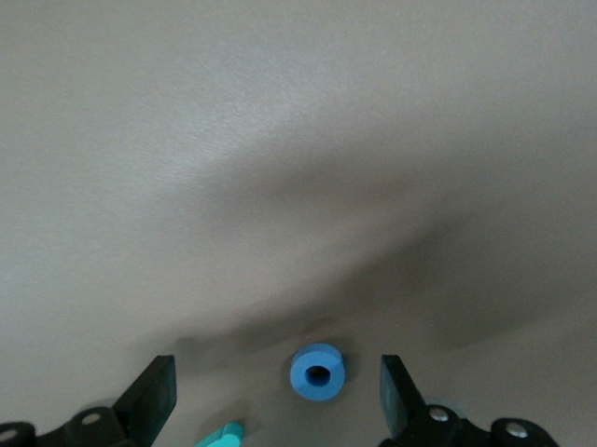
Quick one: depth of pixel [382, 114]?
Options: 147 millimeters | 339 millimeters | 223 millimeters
147 millimeters
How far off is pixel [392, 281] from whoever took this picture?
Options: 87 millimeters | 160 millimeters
160 millimeters
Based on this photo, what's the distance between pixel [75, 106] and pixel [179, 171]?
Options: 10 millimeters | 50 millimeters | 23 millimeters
50 millimeters
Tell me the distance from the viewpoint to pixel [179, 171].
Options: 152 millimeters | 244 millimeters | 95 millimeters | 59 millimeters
152 millimeters
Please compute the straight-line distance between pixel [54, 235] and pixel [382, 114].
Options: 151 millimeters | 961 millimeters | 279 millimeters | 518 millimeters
151 millimeters
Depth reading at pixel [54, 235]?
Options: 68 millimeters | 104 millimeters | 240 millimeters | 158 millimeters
158 millimeters
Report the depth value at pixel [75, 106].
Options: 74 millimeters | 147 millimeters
147 millimeters
